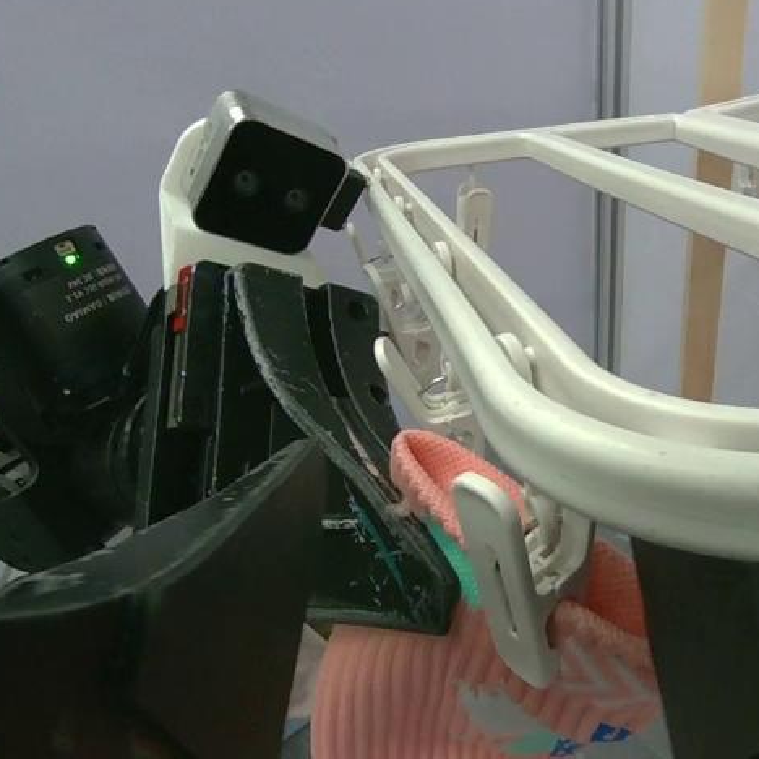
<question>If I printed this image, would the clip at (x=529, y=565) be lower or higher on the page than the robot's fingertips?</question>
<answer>lower</answer>
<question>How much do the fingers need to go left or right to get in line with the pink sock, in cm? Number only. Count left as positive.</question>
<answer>1.1</answer>
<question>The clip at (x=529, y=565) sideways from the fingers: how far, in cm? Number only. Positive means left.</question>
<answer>-1.1</answer>
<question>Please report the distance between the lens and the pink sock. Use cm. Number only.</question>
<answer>16.1</answer>
